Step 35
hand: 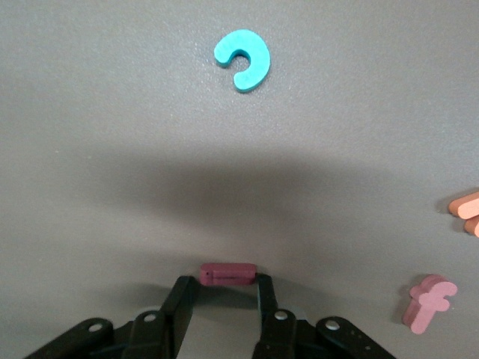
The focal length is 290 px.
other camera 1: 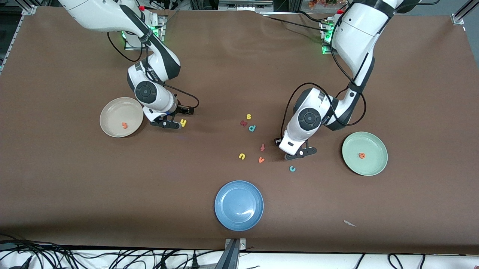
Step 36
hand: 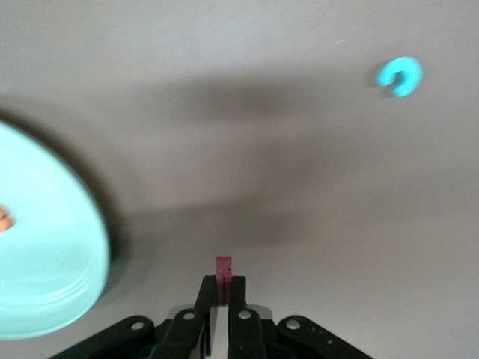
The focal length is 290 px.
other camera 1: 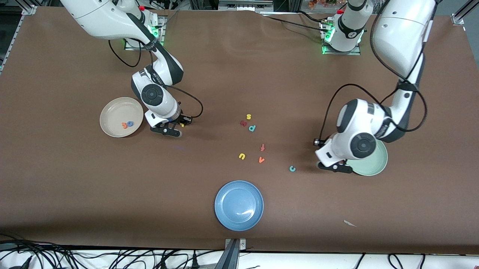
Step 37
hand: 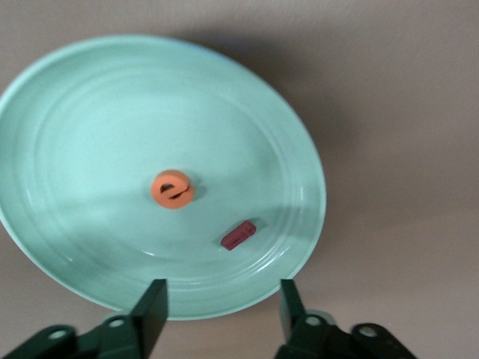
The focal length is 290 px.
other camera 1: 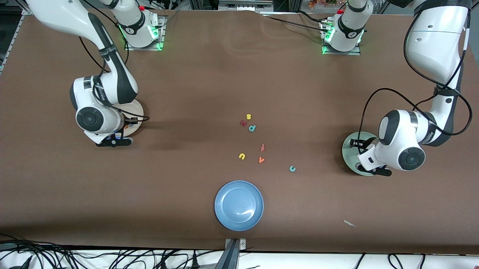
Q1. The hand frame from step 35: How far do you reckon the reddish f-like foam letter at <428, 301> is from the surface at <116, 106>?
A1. 186 millimeters

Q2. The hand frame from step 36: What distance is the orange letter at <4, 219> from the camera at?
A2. 222 millimeters

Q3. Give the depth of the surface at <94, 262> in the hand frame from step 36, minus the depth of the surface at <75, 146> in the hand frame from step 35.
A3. 88 millimeters

